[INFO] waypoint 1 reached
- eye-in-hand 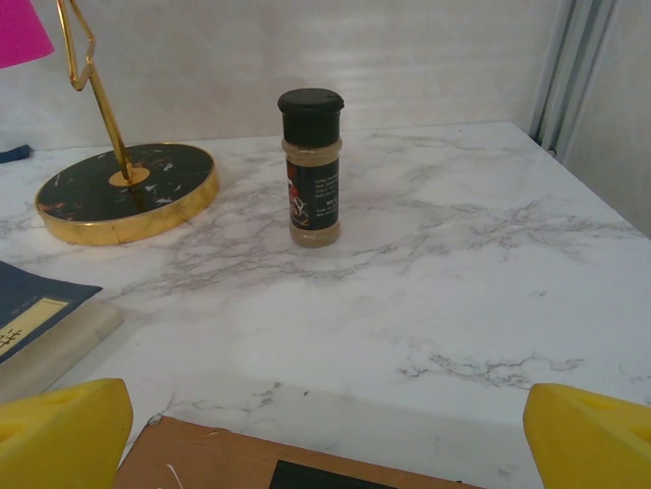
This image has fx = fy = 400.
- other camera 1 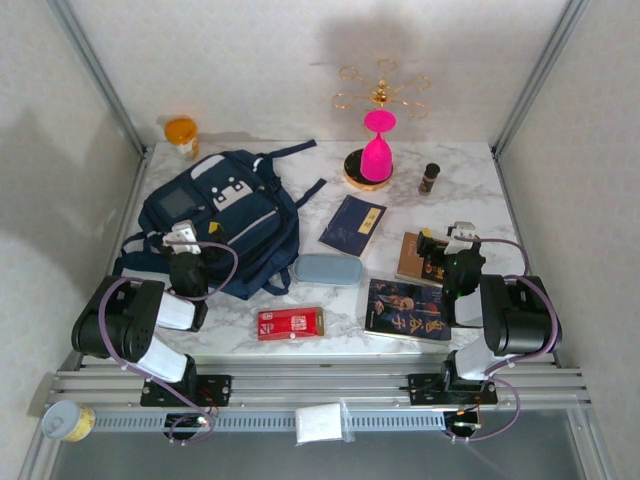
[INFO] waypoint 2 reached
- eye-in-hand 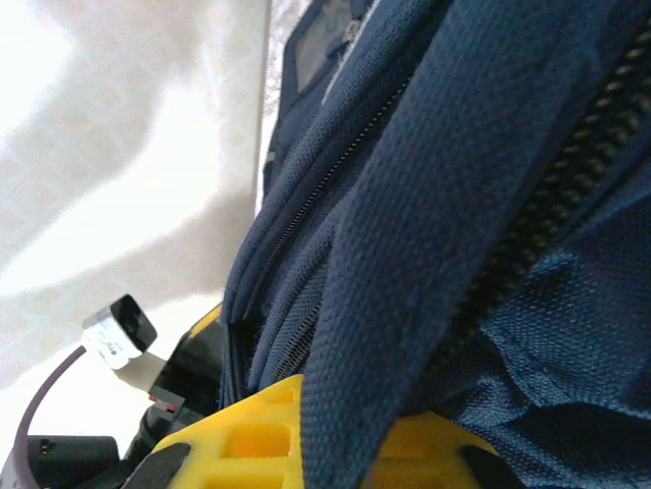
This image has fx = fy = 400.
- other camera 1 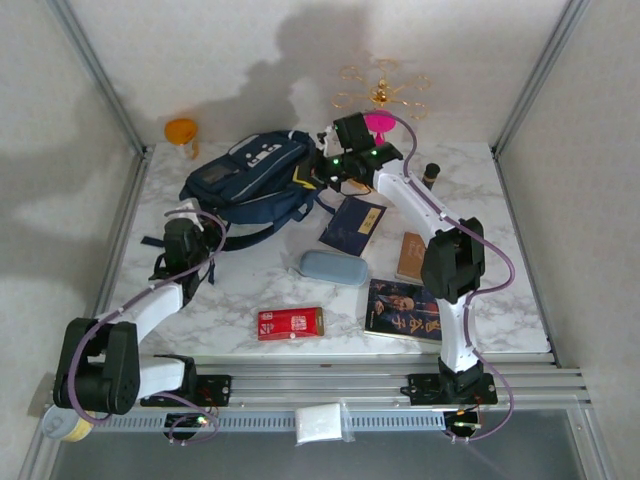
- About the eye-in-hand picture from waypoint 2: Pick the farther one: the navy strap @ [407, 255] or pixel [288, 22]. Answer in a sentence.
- When the navy strap @ [407, 255] and pixel [288, 22] are compared by camera distance, the farther is pixel [288, 22].
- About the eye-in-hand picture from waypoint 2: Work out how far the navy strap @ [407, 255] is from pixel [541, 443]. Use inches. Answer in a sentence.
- A straight line from the navy strap @ [407, 255] to pixel [541, 443] would be 2.8 inches long.
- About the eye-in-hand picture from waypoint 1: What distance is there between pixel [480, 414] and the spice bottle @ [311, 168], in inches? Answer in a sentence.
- The straight-line distance between pixel [480, 414] and the spice bottle @ [311, 168] is 6.7 inches.
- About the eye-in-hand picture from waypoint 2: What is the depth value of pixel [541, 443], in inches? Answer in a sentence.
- The camera sees pixel [541, 443] at a depth of 3.8 inches.
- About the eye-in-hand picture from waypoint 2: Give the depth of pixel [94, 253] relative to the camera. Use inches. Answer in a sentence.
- Pixel [94, 253] lies at roughly 21.7 inches from the camera.
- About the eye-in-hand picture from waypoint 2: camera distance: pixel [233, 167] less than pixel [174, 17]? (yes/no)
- no
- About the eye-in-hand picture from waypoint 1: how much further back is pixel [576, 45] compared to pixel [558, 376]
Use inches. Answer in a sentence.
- The additional distance from the camera to pixel [576, 45], beyond pixel [558, 376], is 8.0 inches.
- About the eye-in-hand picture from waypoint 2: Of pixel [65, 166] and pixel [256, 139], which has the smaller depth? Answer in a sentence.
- Between pixel [65, 166] and pixel [256, 139], the one more in the foreground is pixel [65, 166].
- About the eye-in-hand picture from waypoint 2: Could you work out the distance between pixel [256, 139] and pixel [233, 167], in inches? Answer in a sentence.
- The real-world distance between pixel [256, 139] and pixel [233, 167] is approximately 2.3 inches.
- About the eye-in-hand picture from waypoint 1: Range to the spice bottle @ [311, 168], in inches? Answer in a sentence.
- Relative to the camera, the spice bottle @ [311, 168] sits at a depth of 10.3 inches.
